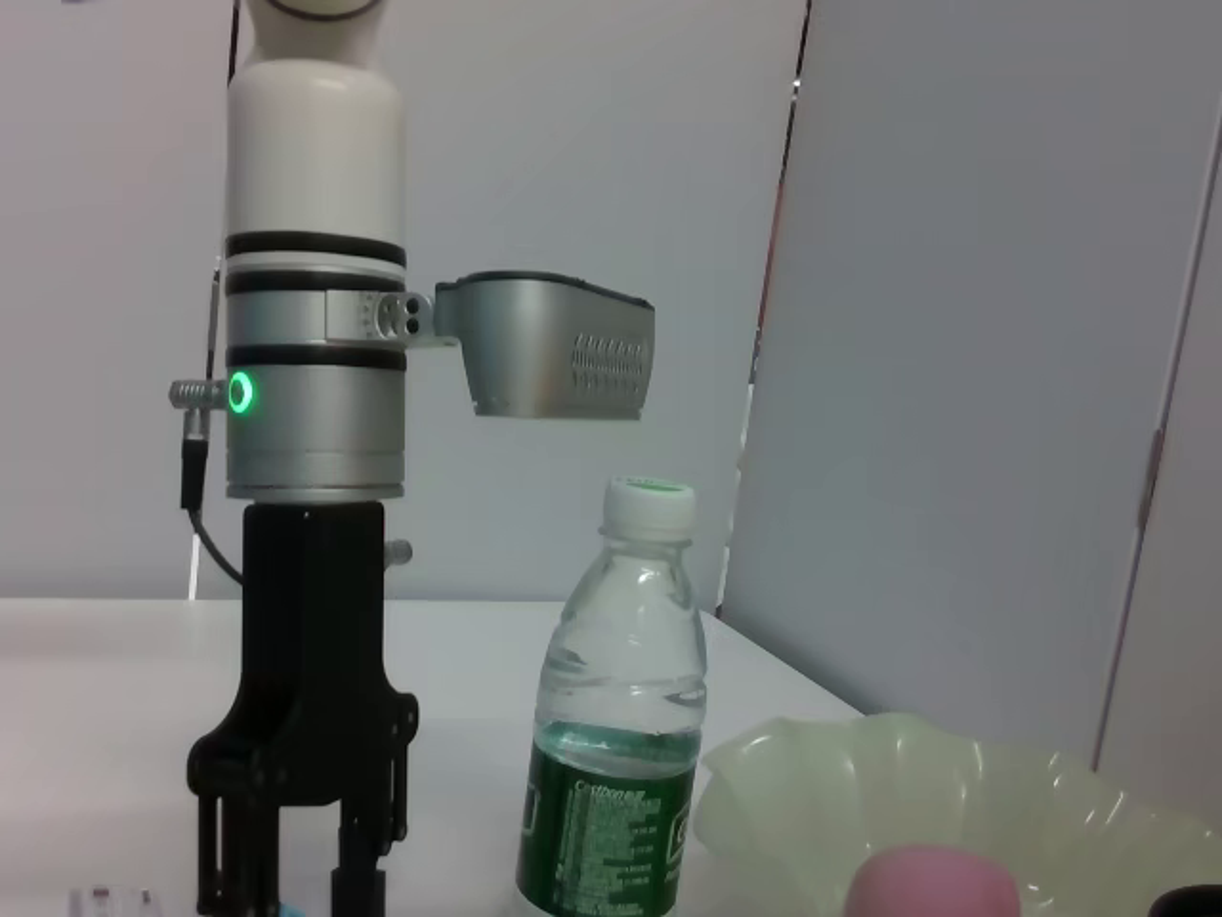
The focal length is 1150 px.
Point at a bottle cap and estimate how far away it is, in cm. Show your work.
Location: (642, 507)
Edges: (604, 510), (694, 510)
Size in pixels = 694 − 604 = 90 px
True size ≈ 3.1 cm
Distance from the camera = focal length × true size ÷ size in pixels = 1150 × 3.1 ÷ 90 = 39.6 cm
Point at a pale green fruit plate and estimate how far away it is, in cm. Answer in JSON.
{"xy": [804, 801], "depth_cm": 51.6}
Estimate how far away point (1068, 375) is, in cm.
61.4
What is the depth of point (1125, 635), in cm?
57.2
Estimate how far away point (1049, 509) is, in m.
0.622
